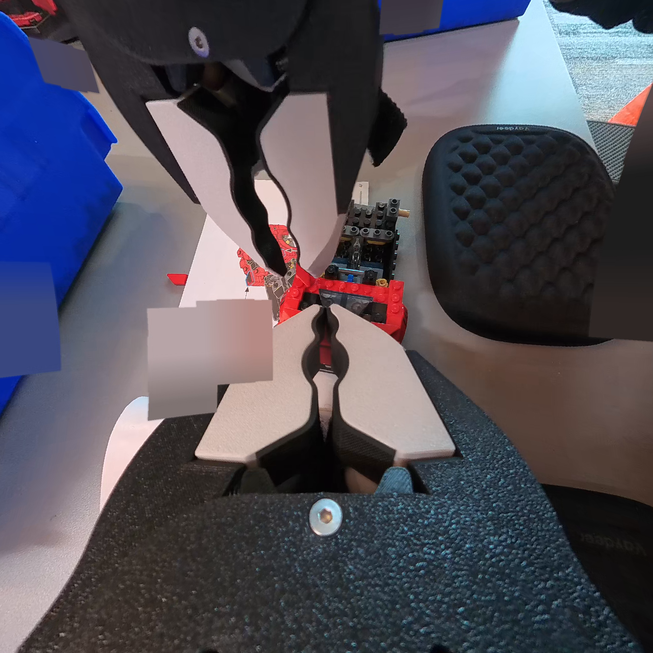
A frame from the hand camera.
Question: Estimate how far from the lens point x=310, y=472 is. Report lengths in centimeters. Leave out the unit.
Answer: 14.5

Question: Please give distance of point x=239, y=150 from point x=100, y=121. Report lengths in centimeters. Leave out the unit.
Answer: 16.8

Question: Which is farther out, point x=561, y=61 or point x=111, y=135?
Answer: point x=561, y=61

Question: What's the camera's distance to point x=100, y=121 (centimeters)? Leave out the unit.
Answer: 19.3

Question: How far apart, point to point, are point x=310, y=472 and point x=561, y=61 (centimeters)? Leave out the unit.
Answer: 44.3

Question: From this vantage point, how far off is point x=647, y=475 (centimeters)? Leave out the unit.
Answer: 13.9

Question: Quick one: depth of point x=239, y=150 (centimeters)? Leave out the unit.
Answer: 10.9

